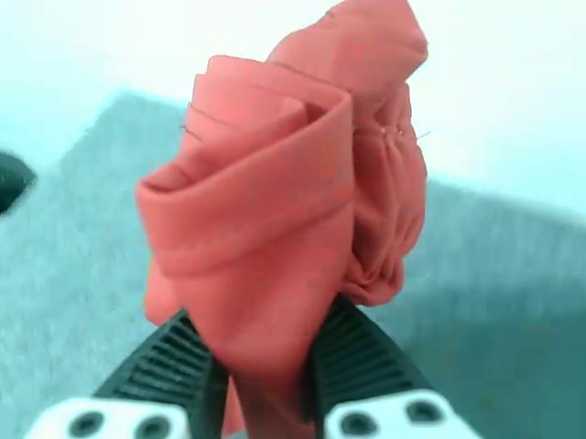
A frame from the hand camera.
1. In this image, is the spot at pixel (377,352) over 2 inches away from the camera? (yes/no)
Yes
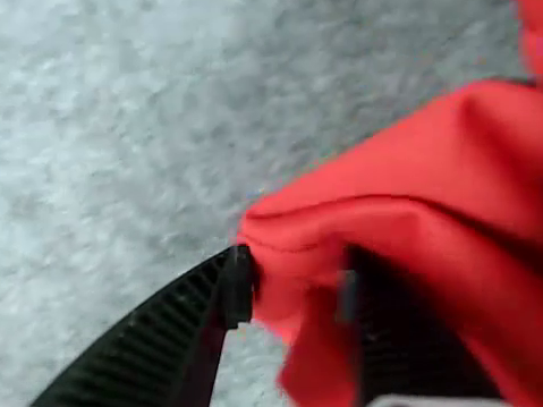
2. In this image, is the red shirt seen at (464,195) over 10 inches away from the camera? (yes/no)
No
